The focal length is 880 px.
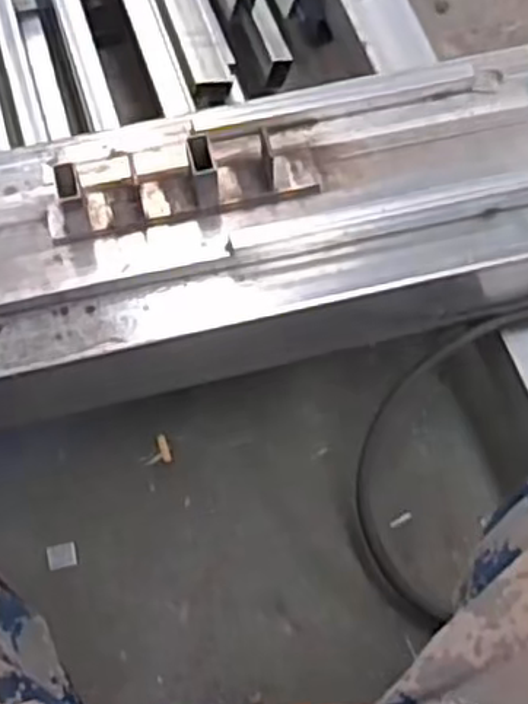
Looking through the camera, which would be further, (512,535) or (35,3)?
(35,3)

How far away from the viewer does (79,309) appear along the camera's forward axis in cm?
77.2

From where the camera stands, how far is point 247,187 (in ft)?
2.622

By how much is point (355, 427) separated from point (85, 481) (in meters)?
0.311

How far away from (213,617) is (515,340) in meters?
0.429

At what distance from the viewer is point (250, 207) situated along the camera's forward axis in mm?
794

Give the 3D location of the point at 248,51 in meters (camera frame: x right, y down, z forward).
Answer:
(-0.021, -0.394, 1.165)

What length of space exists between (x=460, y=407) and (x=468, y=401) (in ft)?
0.048

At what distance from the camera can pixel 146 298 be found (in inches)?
30.66

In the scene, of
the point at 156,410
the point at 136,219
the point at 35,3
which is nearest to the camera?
the point at 136,219

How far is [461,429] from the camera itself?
3.307 ft

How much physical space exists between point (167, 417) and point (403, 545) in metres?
0.301

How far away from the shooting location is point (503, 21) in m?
1.264

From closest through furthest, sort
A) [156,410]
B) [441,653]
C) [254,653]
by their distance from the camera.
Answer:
[441,653] < [254,653] < [156,410]

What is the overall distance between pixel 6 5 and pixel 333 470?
0.721 meters

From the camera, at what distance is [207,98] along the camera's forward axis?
1.063 metres

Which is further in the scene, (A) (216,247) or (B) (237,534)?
(B) (237,534)

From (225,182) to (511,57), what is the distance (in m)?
0.336

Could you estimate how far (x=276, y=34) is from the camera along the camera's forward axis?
3.766 feet

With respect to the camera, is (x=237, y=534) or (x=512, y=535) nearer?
(x=512, y=535)

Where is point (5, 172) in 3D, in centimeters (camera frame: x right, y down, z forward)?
(-23.7, -16.3, 80.2)

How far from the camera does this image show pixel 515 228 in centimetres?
82.0

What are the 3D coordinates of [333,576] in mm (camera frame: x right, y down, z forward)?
(74, 243, 948)
